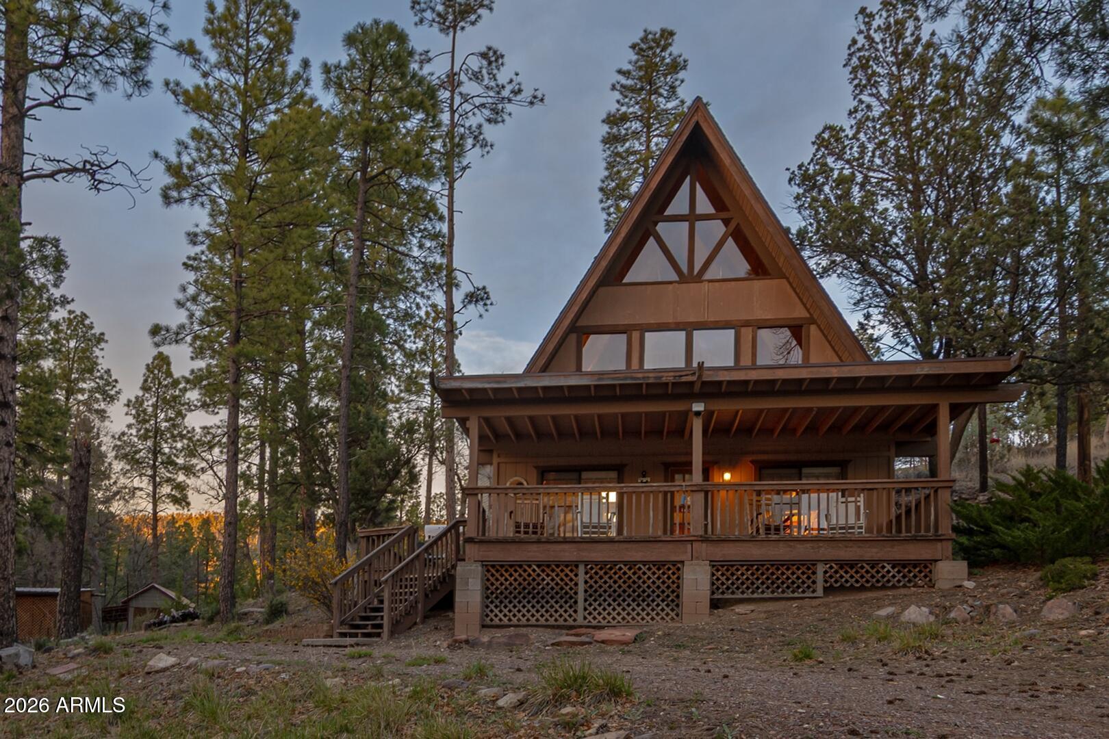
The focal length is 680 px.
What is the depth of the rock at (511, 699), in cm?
670.0
